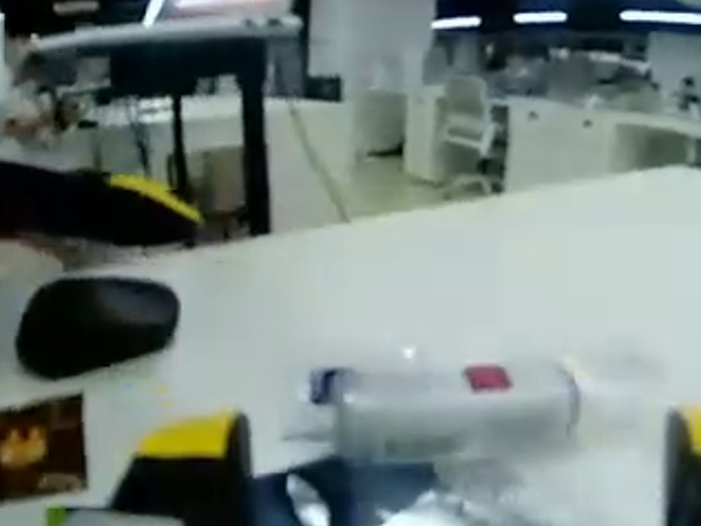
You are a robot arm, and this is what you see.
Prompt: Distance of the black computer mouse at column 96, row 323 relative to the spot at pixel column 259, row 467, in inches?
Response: 4.7 in

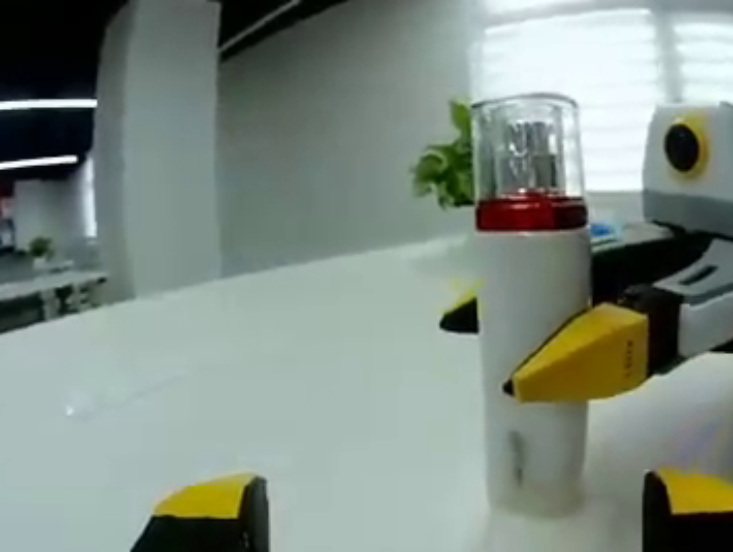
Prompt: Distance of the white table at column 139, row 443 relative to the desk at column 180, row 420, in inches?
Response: 1.6 in

